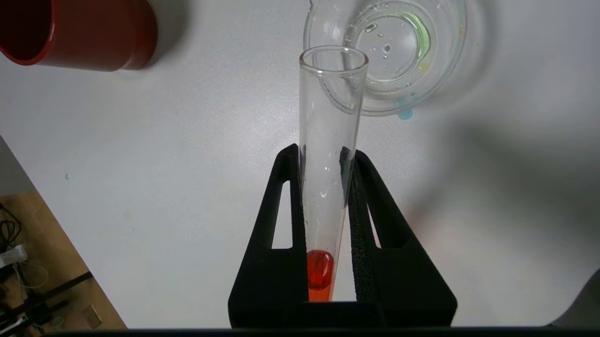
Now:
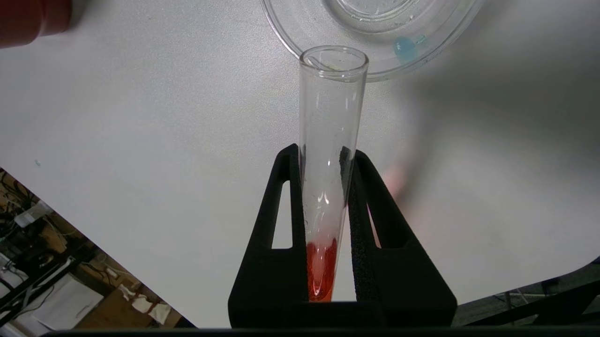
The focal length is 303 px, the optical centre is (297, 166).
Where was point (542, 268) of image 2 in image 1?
[521, 318]
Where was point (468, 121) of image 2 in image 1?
[450, 167]
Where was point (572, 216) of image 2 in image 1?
[541, 262]
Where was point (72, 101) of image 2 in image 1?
[123, 123]
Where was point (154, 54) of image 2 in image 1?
[206, 92]
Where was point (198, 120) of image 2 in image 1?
[227, 149]
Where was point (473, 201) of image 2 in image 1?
[456, 241]
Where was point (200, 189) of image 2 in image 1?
[212, 213]
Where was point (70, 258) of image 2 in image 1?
[23, 317]
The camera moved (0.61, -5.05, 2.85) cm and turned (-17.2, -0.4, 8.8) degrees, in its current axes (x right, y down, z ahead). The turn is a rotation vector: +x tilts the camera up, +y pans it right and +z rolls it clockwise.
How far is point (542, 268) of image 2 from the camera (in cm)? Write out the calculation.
Match in image 1: (521, 318)
Lens distortion: small
With the camera's turn undone = (521, 318) rotated by (17.2, 0.4, -8.8) degrees = (519, 185)
Parallax in y = 185 - 268 = -83 px
Pixels from centre = 185 - 166 = 19 px
Depth = (focal length * move down - pixels from centre * move ahead) / parallax = (303 * (-5.05) - 19 * 2.85) / (-83) = (-1530.15 - 54.15) / (-83) = -1584.3 / (-83) = 19.1 cm
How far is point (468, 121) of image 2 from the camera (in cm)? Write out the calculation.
Match in image 1: (450, 167)
Lens distortion: small
With the camera's turn undone = (450, 167) rotated by (17.2, 0.4, -8.8) degrees = (453, 48)
Parallax in y = 48 - 121 = -73 px
Pixels from centre = 48 - 166 = -118 px
Depth = (focal length * move down - pixels from centre * move ahead) / parallax = (303 * (-5.05) - (-118) * 2.85) / (-73) = (-1530.15 - (-336.3)) / (-73) = -1193.85 / (-73) = 16.4 cm
